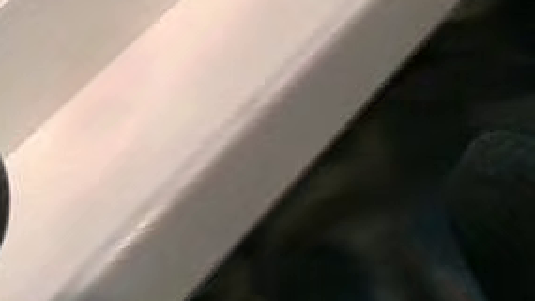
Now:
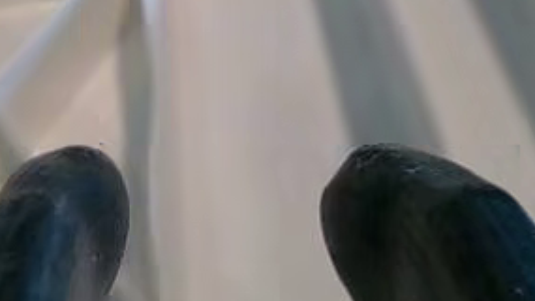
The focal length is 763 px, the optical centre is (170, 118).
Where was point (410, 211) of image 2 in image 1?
on the gripper
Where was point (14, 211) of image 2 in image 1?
on the gripper
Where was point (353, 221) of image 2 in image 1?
on the gripper
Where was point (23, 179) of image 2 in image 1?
on the gripper
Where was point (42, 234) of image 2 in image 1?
on the gripper
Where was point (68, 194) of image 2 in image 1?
on the gripper
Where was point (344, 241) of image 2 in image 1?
on the gripper
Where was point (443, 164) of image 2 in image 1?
on the gripper
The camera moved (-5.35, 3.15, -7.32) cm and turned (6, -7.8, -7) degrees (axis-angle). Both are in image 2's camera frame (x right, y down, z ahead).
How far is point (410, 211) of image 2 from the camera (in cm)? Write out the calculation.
In image 1: it moves with the camera, so can't triangulate
Depth ≈ 7.8 cm
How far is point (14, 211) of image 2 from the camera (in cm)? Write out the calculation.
In image 1: it moves with the camera, so can't triangulate
Depth ≈ 7.6 cm
